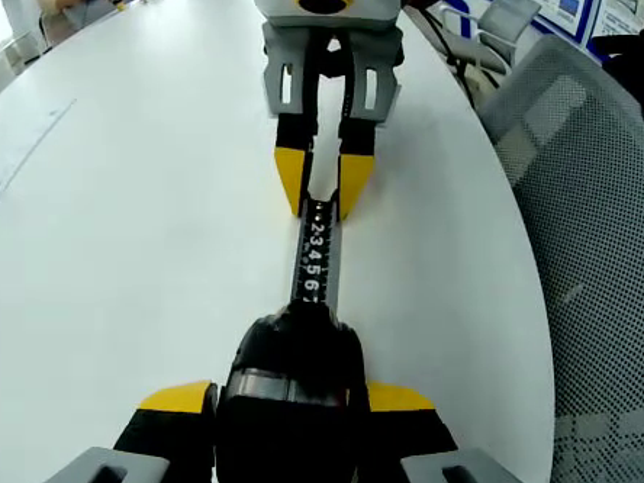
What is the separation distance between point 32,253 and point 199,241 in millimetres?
180

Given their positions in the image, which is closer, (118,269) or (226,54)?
(118,269)

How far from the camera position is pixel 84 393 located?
0.454 ft

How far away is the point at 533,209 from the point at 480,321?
155mm

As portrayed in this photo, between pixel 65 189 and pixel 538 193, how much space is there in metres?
0.486

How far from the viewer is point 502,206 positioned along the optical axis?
0.241m

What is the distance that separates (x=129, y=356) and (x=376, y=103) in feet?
0.733

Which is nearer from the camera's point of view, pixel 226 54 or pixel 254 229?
pixel 254 229

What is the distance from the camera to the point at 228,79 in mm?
342

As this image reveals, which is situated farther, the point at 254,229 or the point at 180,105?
the point at 180,105

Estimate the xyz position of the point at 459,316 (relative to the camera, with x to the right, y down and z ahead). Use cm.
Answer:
(9.3, 5.0, 18.8)

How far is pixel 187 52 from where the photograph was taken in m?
0.407

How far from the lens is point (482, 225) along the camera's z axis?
22.9 cm

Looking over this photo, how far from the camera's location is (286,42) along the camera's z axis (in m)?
0.166

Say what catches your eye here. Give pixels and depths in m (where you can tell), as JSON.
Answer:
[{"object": "black case", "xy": [292, 430], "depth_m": 0.074}, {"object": "mesh chair", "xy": [624, 253]}]

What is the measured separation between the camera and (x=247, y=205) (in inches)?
8.94

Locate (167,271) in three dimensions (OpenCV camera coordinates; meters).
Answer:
(-0.107, 0.021, 0.193)

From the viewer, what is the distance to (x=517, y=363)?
0.558ft
